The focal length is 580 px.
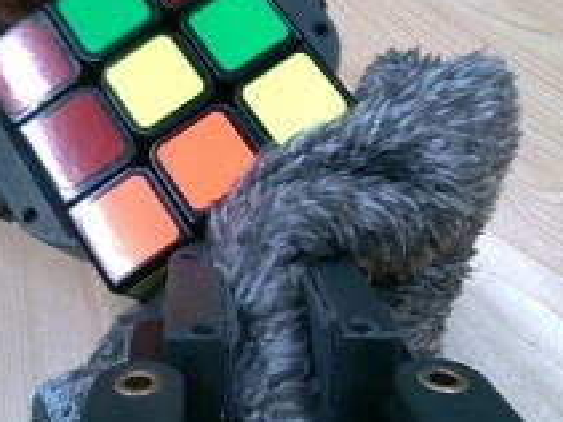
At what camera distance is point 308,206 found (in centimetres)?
9.2

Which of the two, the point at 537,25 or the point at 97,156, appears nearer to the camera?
the point at 97,156

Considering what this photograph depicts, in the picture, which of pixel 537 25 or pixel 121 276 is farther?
pixel 537 25

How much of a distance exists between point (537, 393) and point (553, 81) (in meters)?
0.175

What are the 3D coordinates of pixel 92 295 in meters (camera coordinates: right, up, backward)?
(-0.080, -0.035, -0.236)

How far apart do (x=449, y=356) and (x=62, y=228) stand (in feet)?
0.481

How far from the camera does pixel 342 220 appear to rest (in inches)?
3.66

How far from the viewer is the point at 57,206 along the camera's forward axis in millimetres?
112

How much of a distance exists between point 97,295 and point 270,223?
6.56 inches

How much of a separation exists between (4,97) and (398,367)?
3.77 inches

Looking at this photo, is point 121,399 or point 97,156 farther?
point 97,156

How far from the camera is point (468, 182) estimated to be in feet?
0.328

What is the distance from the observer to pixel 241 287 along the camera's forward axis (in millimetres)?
89

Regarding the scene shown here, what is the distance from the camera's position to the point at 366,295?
3.27 inches

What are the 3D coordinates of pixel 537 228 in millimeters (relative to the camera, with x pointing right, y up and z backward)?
(100, -7, -244)

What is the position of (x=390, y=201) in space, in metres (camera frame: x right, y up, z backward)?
(0.017, 0.001, -0.096)

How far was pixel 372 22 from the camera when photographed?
365 mm

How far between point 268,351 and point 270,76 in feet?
0.223

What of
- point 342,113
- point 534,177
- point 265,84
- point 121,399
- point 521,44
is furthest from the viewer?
point 521,44

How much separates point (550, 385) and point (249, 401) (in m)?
0.151

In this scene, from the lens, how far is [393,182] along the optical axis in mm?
98

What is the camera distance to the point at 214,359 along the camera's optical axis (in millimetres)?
73

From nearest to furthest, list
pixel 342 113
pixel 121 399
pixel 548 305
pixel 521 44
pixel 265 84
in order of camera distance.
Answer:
pixel 121 399 → pixel 342 113 → pixel 265 84 → pixel 548 305 → pixel 521 44
